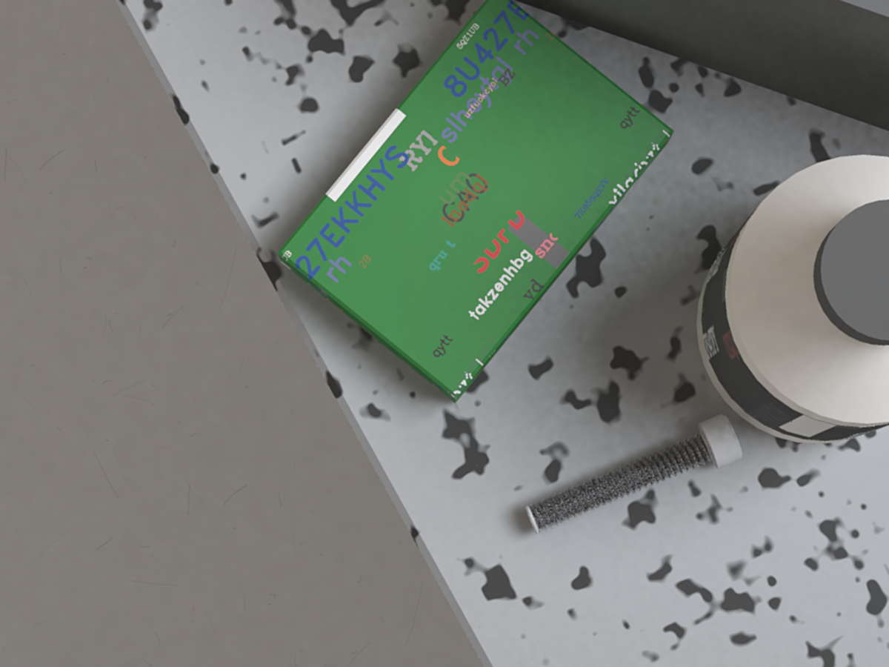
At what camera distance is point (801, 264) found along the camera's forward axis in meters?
0.657

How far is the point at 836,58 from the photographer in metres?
0.709

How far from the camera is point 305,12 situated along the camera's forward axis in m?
0.773

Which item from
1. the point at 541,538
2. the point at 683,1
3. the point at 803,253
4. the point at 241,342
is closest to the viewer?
the point at 803,253

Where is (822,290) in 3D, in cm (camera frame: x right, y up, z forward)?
(8.0, 0.9, 63.9)

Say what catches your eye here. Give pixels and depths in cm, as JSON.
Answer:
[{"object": "box", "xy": [475, 196], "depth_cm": 74.7}]

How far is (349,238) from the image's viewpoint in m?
0.746

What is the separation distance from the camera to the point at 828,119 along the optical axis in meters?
0.771

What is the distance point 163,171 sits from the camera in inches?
59.82

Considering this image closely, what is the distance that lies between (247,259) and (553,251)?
78.1cm

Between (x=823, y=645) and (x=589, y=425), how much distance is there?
0.081 m

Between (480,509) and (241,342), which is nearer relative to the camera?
(480,509)

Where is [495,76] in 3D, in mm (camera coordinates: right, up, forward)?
(13, 64, 749)

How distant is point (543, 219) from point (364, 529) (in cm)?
77.1

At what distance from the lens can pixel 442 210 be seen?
74.6cm

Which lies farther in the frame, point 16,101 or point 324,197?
point 16,101

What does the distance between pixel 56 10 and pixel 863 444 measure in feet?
2.765

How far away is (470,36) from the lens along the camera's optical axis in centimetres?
75.0
